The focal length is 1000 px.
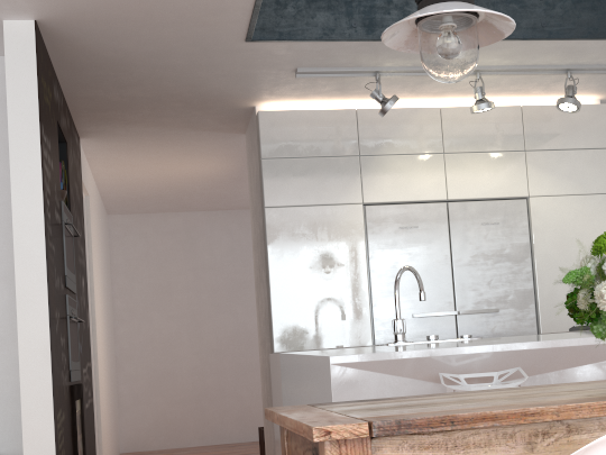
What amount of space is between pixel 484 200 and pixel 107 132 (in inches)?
103

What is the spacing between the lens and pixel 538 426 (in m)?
2.21

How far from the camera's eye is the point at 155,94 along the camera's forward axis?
6124mm

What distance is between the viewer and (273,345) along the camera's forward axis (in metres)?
6.20

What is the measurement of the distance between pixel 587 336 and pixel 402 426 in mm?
2693

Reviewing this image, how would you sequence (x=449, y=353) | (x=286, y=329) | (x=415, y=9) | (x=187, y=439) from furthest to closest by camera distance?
(x=187, y=439) → (x=286, y=329) → (x=415, y=9) → (x=449, y=353)

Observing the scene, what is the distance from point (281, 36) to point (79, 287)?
7.05 feet

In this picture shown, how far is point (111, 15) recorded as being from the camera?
15.5ft

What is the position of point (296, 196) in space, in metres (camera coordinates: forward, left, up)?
(6.34, 0.04, 0.20)

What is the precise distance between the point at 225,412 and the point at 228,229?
197 cm

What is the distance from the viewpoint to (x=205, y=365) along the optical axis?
10.7 metres

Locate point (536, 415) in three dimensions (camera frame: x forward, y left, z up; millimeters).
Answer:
(2158, -518, -415)

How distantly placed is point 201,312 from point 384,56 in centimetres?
569

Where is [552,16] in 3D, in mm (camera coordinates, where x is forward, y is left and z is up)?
(5417, -1363, 1150)

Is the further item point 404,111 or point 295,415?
point 404,111

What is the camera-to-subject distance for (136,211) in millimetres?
10638

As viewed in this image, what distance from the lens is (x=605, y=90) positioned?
21.7ft

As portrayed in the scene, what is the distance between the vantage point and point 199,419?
10.6 meters

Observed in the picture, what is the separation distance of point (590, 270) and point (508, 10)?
300 centimetres

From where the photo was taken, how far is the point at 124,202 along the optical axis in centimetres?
1001

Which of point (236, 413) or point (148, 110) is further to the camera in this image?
point (236, 413)

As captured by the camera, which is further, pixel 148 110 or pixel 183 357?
pixel 183 357

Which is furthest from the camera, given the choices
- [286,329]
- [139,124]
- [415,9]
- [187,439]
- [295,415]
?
[187,439]
